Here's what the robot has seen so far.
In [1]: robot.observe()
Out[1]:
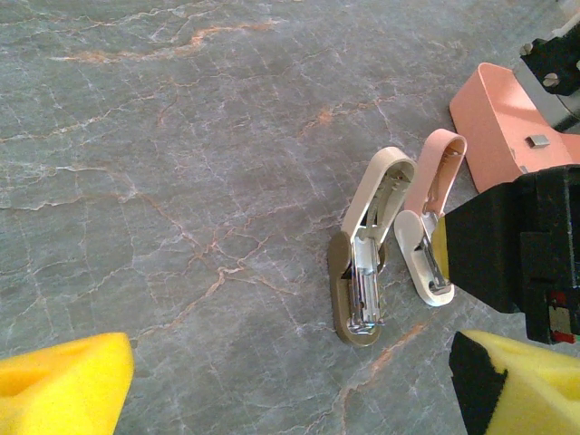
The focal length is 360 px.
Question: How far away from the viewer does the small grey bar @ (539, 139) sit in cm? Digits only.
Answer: 37.5

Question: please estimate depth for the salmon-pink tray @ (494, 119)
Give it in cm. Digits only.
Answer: 29.0

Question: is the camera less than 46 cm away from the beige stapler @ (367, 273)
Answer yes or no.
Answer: yes

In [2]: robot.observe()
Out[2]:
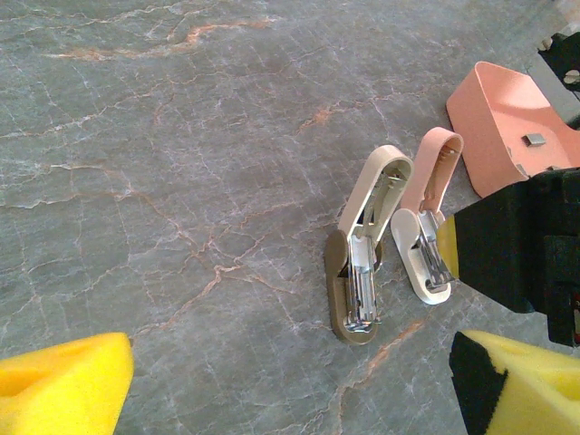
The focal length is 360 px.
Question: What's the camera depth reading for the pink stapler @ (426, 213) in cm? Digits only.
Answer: 24.4

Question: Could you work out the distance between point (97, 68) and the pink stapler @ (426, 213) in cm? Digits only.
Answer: 23.5

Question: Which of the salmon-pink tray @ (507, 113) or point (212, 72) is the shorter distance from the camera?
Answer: point (212, 72)

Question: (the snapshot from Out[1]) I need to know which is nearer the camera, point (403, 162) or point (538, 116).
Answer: point (403, 162)

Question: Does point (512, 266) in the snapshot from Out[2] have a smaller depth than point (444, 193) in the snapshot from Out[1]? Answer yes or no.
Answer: yes

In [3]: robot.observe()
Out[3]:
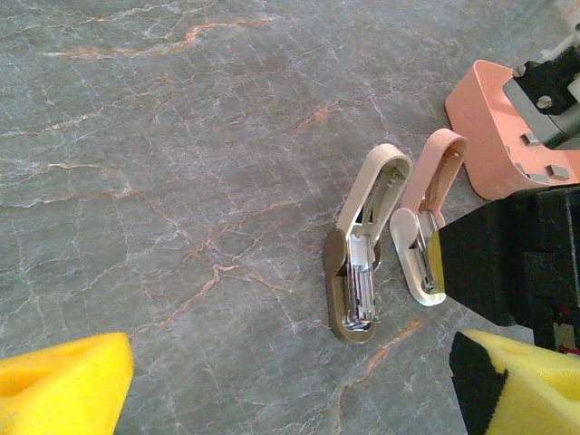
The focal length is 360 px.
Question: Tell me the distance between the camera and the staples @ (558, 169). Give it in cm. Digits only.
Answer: 36.7

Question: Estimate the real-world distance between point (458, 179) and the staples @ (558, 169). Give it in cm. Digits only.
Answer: 14.5

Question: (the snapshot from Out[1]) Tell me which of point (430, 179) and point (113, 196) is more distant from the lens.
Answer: point (430, 179)

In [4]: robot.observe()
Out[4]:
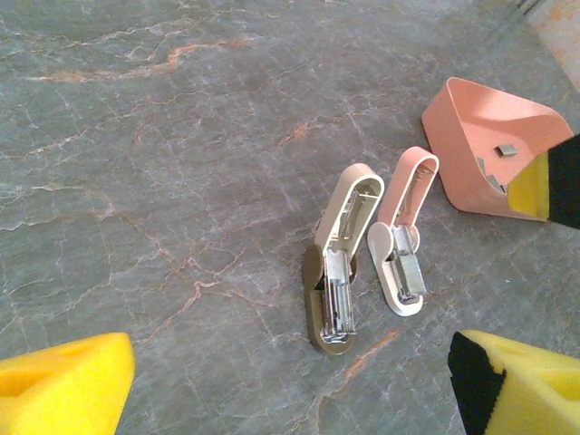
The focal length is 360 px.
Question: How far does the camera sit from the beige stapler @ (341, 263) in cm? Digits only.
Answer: 22.3

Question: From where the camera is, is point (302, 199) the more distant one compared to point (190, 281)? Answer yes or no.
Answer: yes

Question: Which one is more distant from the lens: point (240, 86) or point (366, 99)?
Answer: point (366, 99)

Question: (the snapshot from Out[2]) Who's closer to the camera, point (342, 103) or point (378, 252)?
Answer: point (378, 252)

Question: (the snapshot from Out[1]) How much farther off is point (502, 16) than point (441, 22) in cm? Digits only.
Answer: 7.9

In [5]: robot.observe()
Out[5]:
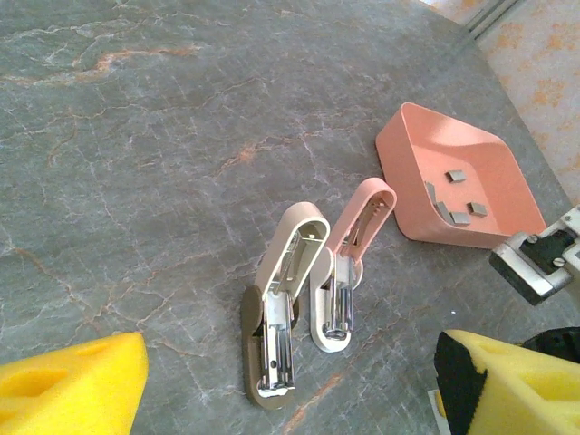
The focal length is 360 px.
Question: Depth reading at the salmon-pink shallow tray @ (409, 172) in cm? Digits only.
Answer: 30.4

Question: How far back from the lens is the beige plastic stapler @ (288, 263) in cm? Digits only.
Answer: 19.4

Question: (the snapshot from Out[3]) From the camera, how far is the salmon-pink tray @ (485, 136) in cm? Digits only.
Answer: 29.5

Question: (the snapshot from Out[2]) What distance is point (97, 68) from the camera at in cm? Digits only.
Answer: 22.4

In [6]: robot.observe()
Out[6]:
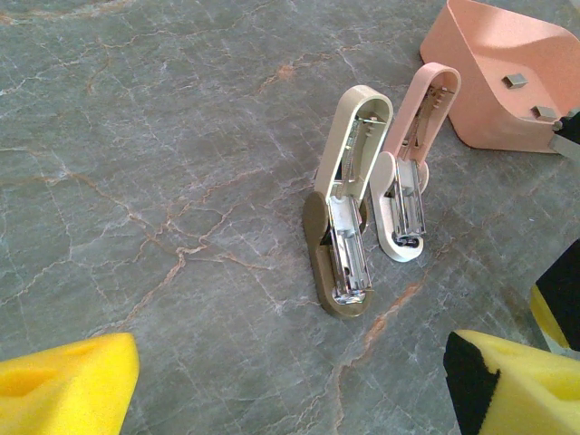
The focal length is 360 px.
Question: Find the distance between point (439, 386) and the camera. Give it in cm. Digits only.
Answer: 18.7

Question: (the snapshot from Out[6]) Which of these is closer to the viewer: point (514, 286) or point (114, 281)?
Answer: point (114, 281)

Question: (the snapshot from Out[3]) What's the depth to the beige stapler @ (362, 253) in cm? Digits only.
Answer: 21.2

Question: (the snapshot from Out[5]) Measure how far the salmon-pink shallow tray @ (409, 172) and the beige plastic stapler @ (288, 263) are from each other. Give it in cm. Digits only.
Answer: 16.5

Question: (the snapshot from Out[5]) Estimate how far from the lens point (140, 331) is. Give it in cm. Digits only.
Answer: 18.2

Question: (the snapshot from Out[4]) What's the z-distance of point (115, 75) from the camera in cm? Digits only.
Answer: 24.6

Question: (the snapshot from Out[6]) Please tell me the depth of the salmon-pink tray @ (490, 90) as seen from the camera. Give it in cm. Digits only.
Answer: 25.1

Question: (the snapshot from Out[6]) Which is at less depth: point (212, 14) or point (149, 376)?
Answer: point (149, 376)

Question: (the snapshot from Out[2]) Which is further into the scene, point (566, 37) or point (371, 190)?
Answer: point (371, 190)

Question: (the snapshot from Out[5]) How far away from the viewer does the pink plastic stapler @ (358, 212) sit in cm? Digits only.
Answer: 21.7

